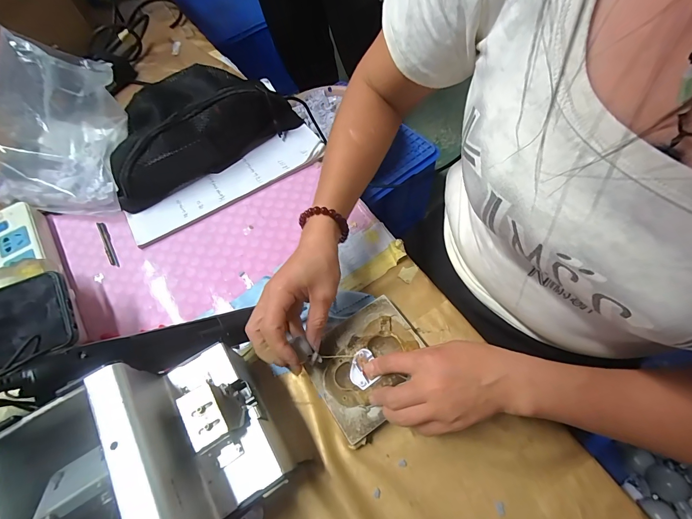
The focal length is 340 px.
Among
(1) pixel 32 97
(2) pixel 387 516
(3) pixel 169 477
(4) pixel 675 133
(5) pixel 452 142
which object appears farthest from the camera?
(5) pixel 452 142

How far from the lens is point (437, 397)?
0.274 metres

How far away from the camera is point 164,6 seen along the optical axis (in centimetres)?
79.9

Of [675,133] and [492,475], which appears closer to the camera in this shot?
[675,133]

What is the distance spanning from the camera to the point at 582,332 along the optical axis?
292mm

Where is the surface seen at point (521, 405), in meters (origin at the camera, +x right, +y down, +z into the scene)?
(0.142, 0.118, 0.276)

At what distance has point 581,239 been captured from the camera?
197 millimetres

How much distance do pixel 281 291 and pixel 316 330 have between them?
0.052 metres

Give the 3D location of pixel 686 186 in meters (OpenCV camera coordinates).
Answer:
(0.164, -0.035, 0.165)

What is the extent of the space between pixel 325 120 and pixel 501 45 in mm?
871

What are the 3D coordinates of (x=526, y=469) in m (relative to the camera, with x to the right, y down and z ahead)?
(0.171, 0.199, 0.324)

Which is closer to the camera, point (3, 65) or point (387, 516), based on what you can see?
point (387, 516)

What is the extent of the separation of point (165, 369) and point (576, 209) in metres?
0.335

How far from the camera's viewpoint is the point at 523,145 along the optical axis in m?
0.202

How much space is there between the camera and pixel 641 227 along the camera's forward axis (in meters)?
0.179

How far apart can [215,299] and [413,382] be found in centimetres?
26.1

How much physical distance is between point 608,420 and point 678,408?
0.156ft

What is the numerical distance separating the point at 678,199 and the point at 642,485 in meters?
0.440

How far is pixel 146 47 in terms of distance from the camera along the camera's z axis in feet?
2.442

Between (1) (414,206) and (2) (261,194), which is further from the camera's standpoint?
(1) (414,206)

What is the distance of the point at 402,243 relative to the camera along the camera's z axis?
1.396 ft

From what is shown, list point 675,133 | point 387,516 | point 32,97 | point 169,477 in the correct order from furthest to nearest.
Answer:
point 32,97, point 387,516, point 169,477, point 675,133

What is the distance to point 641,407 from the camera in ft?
0.845
